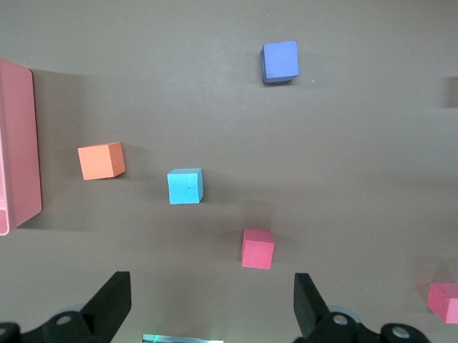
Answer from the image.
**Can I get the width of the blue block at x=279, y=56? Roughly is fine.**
approx. 64 millimetres

